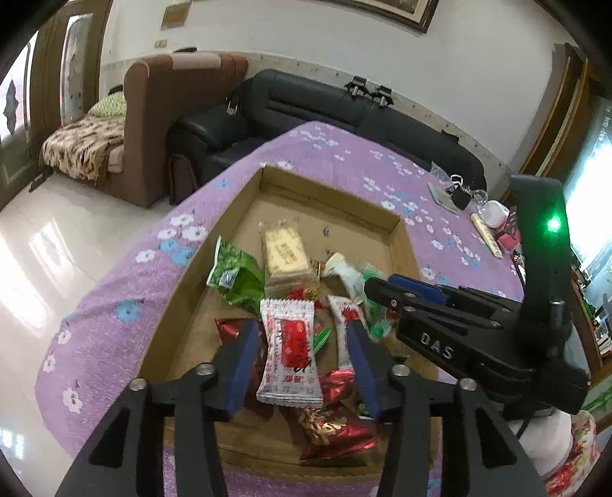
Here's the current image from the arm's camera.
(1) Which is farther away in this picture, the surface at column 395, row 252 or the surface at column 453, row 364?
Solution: surface at column 395, row 252
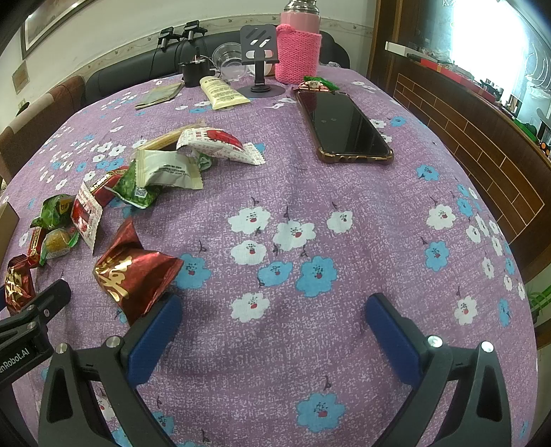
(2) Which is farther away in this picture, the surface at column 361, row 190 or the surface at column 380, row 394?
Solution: surface at column 361, row 190
